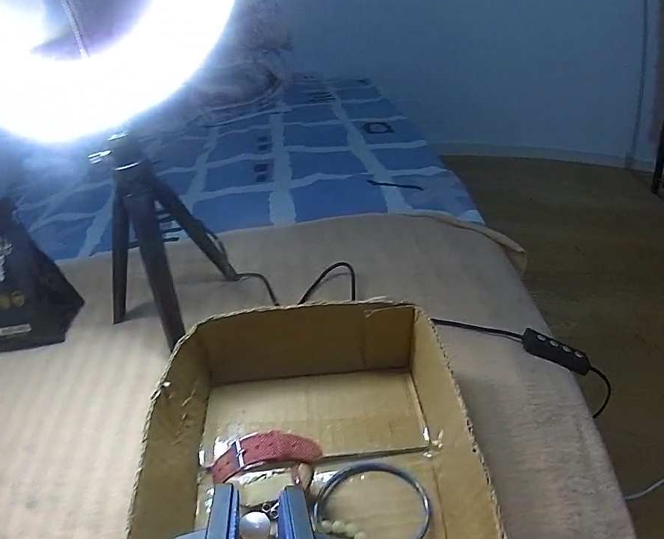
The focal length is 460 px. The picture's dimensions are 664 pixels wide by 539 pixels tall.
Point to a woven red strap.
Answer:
[268, 450]

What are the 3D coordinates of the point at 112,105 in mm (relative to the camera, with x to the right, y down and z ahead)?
(-149, -127, 291)

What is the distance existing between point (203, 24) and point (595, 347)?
905 mm

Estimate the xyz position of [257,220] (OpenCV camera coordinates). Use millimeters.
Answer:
(-98, -67, 607)

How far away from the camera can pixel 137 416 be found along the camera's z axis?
1.061 feet

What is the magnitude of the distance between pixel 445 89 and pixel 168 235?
51.72 inches

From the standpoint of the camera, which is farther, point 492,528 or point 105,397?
point 105,397

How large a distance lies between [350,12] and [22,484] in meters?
1.579

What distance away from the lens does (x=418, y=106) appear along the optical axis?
1597 mm

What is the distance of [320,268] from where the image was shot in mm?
475

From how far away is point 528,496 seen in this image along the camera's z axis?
25.7cm

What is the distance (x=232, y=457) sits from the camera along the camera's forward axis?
0.228 meters

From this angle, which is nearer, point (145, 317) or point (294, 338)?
point (294, 338)

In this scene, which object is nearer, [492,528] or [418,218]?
[492,528]

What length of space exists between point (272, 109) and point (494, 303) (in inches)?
34.11

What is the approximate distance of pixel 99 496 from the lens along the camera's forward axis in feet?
0.855

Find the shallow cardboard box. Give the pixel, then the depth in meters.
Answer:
(171,424), 0.262 meters

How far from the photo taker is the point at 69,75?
0.909 ft

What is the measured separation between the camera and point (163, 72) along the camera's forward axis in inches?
10.96

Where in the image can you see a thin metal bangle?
(373,515)
